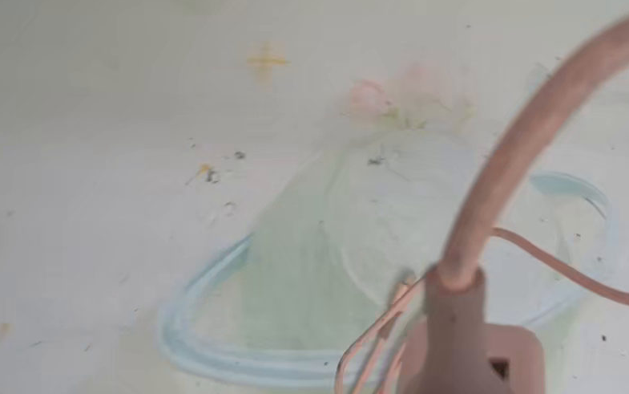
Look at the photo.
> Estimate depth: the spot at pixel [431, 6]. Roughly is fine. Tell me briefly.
It's 0.38 m away.
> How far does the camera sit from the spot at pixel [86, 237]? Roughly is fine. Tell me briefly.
It's 0.35 m away.
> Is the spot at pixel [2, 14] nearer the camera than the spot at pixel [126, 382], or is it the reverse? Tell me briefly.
The spot at pixel [126, 382] is closest.
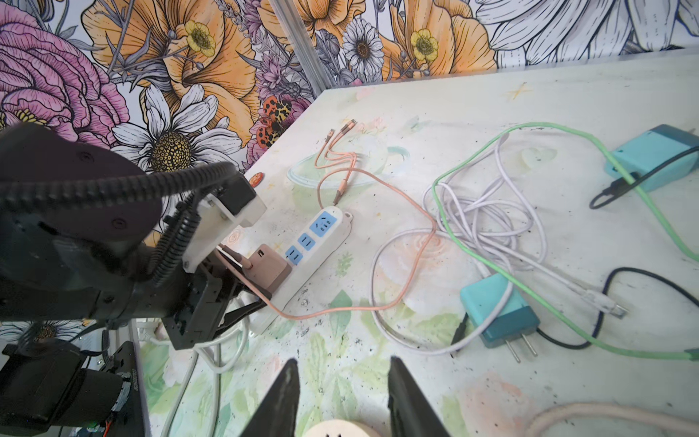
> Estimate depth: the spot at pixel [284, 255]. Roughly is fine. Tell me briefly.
It's 0.35 m away.
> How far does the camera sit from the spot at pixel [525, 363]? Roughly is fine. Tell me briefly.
It's 0.19 m away.
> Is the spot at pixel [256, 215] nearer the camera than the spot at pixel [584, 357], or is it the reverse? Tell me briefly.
The spot at pixel [584, 357] is closest.
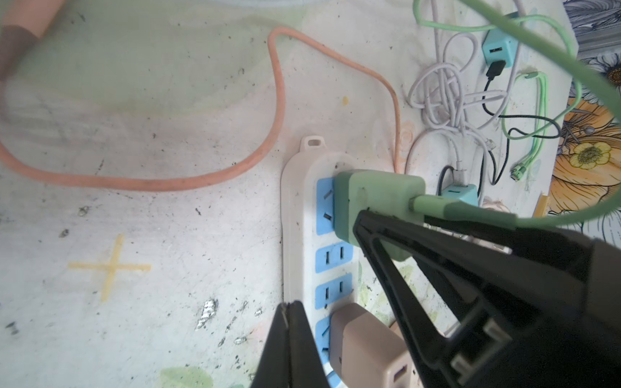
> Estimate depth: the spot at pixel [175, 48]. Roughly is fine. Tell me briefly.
It's 0.11 m away.
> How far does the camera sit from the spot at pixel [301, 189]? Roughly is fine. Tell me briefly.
It's 0.14 m away.
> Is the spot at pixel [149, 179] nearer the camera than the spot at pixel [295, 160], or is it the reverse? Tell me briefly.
The spot at pixel [149, 179] is closest.
